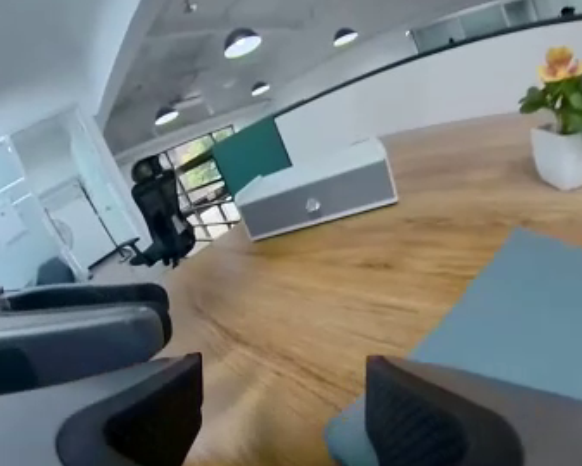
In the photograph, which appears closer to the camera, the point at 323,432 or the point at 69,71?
the point at 323,432

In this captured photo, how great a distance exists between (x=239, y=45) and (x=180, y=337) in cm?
372.4

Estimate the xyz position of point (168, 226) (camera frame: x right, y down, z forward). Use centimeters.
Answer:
(-100.1, -4.8, 199.5)

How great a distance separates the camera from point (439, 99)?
2.382ft

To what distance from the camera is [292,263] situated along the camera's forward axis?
0.335 meters

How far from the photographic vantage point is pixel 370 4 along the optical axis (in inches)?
158.72

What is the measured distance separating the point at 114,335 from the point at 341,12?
6.385m

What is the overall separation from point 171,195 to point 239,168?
84.6 centimetres

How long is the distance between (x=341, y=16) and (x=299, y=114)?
528.4 cm

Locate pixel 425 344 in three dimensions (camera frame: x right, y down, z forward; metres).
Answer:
(0.092, 0.076, 0.160)

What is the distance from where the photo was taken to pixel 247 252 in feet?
1.372

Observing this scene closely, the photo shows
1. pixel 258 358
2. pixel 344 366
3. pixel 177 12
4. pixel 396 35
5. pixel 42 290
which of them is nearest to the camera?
pixel 42 290

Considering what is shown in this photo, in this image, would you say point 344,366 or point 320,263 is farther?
point 320,263

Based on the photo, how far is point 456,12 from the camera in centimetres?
347.7

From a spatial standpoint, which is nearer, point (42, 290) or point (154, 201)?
point (42, 290)

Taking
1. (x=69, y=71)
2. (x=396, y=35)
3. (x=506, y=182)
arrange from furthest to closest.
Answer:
(x=396, y=35), (x=69, y=71), (x=506, y=182)

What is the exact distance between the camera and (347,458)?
0.112 metres

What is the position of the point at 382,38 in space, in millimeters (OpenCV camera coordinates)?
(1872, -3882, 4363)

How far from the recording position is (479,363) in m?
0.129

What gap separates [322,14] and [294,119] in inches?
213.38

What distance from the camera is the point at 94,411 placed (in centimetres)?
4.2

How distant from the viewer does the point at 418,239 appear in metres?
0.274

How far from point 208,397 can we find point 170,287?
10.62 inches
